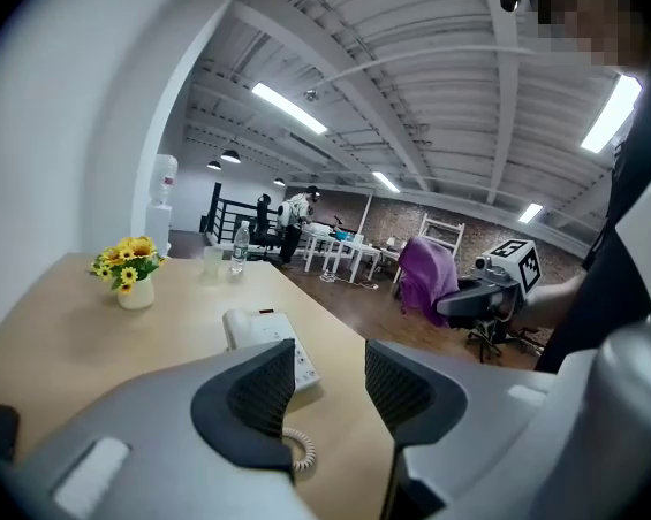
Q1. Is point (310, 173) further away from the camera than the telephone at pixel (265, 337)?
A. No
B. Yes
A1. B. Yes

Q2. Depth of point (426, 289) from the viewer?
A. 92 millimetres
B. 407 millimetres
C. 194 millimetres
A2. C. 194 millimetres

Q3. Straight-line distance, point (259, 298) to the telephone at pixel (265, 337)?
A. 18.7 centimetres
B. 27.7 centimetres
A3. B. 27.7 centimetres

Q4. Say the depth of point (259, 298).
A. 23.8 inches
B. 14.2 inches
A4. A. 23.8 inches

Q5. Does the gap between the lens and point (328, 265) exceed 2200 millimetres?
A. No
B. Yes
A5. B. Yes

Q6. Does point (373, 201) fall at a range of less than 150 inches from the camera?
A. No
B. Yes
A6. A. No

